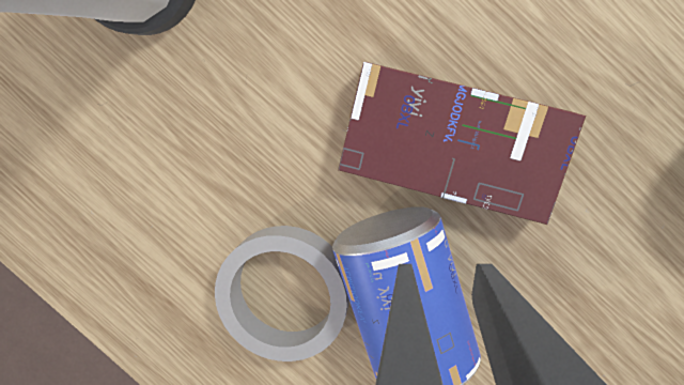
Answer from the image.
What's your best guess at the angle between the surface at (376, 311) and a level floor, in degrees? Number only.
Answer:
25
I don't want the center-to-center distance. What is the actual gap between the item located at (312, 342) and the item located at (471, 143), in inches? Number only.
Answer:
2.3
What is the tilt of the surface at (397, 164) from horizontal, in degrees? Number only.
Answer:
0
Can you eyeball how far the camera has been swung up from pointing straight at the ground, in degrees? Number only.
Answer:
16
